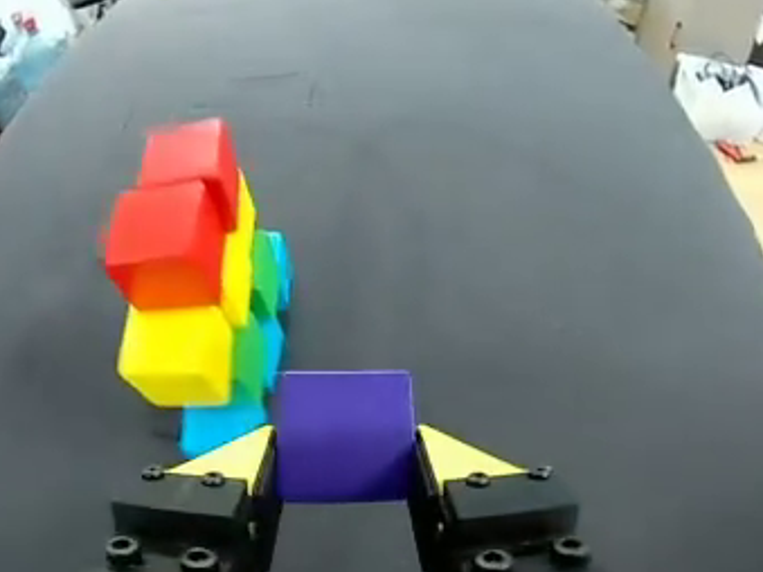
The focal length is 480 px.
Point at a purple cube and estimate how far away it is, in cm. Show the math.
Position in the image: (343, 433)
Endpoints: (277, 438), (415, 438)
Span in pixels = 415 - 277 = 138 px
True span ≈ 3.0 cm
Distance = focal length · true span / span in pixels = 480 · 3.0 / 138 = 10.4 cm
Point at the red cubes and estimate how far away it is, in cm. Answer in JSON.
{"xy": [176, 212], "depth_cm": 14.0}
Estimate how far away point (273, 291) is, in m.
0.216
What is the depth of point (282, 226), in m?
0.290
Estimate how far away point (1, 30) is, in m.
1.700
